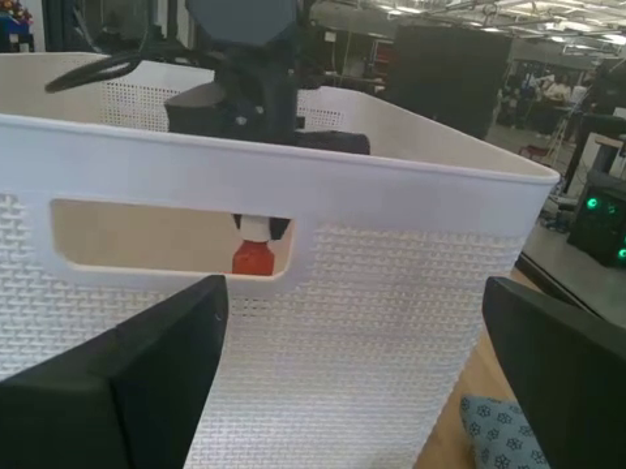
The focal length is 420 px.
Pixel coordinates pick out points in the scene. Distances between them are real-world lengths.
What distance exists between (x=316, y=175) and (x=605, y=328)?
8.8cm

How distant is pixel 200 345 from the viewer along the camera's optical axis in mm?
92

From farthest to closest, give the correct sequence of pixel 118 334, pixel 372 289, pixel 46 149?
pixel 372 289 → pixel 46 149 → pixel 118 334

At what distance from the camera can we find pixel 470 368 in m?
0.40

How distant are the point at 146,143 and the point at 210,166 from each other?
0.02 metres

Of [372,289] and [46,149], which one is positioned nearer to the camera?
[46,149]

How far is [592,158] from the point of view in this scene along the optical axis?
3.40 metres

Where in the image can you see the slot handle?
(253, 258)

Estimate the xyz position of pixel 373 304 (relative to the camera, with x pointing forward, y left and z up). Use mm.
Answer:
(166, -24, -27)

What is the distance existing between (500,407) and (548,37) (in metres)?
4.74

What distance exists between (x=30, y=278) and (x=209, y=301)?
79 mm

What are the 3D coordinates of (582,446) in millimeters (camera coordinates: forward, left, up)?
(71, -46, -36)

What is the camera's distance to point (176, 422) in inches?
3.25

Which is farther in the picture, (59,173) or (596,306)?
(596,306)

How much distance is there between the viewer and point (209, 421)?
183mm

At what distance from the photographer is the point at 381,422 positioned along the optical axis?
200 mm

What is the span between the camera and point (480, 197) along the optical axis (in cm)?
15.3

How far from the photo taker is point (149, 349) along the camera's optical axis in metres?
0.07
